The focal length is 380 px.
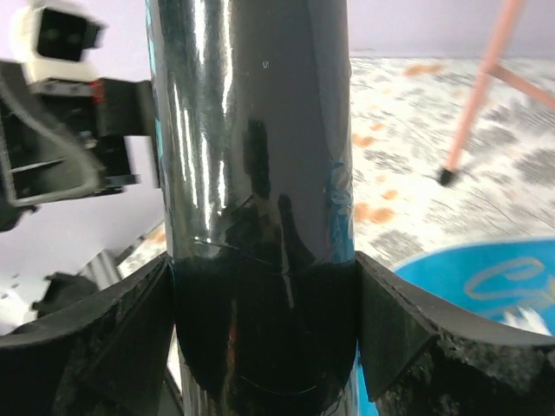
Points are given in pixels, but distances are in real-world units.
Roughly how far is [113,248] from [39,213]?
171mm

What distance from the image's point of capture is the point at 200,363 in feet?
0.397

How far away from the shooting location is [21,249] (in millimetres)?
743

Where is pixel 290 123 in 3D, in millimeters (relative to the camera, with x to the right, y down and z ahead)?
(3, -24, 107)

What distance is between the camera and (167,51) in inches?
4.34

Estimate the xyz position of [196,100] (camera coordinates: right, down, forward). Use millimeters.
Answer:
(-23, -31, 107)

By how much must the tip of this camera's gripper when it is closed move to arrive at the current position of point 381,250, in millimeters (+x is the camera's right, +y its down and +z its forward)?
(132, 33, 316)

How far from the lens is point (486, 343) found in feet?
0.180

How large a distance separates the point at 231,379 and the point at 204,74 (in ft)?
0.303

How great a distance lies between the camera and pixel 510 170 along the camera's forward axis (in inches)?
18.27

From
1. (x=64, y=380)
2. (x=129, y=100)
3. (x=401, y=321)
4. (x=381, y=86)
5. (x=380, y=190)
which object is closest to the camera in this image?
(x=64, y=380)

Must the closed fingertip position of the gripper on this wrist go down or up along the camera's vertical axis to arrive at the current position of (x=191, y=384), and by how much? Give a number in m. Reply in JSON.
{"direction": "down", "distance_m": 0.040}

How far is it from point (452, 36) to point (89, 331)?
0.773m

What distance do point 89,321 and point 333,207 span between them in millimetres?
73

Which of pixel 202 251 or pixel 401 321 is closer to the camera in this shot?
pixel 401 321

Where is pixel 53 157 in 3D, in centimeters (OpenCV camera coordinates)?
(-15.3, -3.5, 25.0)

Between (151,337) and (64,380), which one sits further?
(151,337)

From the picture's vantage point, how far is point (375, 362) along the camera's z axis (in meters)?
0.107

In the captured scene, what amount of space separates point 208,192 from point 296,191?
1.01 inches

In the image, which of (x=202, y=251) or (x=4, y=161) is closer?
(x=202, y=251)

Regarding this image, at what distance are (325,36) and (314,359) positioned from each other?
0.318 ft

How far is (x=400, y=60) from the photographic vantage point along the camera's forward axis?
773mm

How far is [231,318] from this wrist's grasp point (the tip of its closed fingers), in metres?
0.039

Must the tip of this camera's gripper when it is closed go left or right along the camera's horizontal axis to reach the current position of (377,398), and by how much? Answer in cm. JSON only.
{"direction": "right", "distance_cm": 3.4}

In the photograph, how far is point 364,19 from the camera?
0.804 metres

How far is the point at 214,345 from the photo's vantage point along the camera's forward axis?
117mm

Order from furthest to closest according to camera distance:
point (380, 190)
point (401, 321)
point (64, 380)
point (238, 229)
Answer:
point (380, 190)
point (238, 229)
point (401, 321)
point (64, 380)
